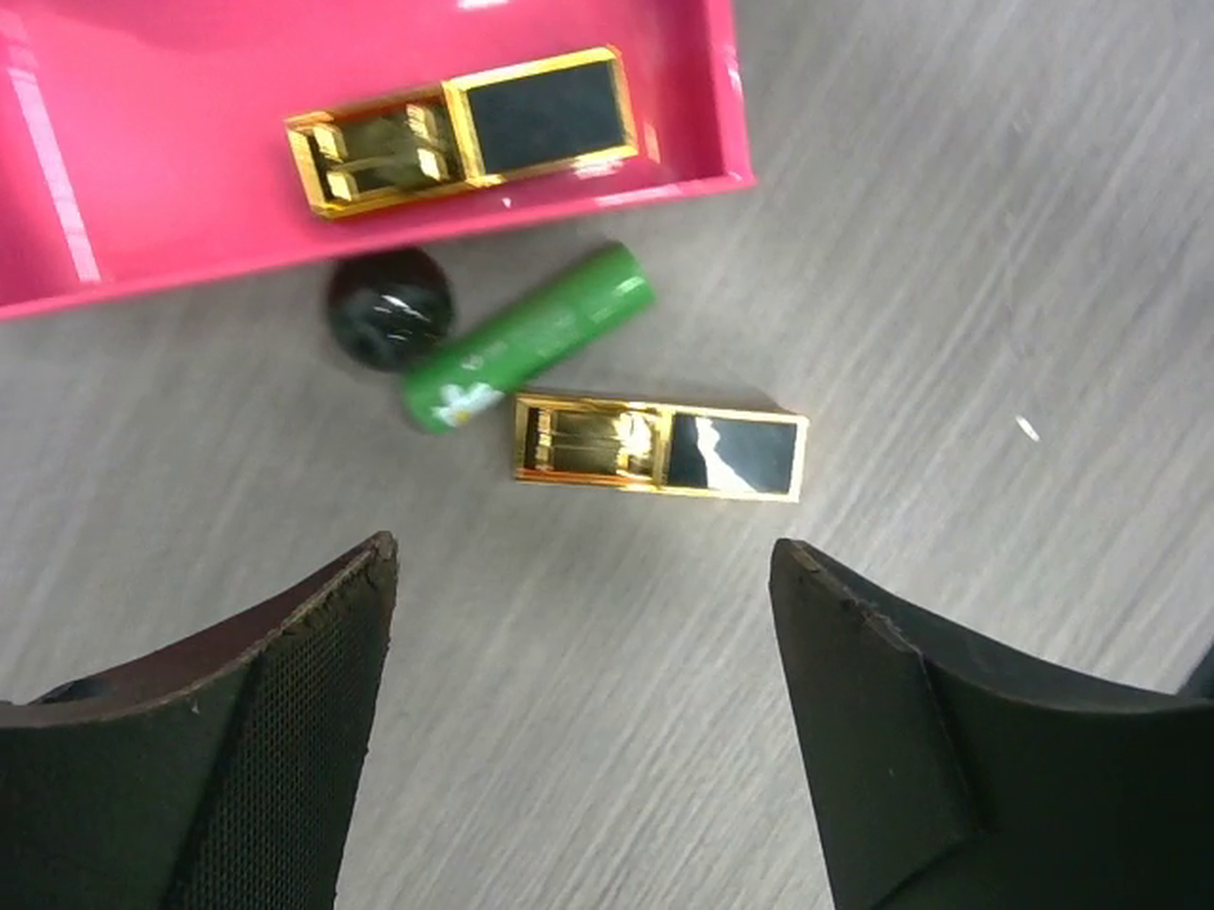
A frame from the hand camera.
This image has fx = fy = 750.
1. Width across the small green tube, please.
A. 0.034 m B. 0.019 m
B.
2. Measure the open pink drawer at (114, 209) to the gold-and-black case at (661, 448), straight line.
A. 0.075 m B. 0.152 m
B.
3. Ignore everything else; how wide is the black round jar?
A. 0.048 m B. 0.081 m C. 0.028 m
C.
4. How long is the small green tube please?
A. 0.069 m B. 0.033 m
A.
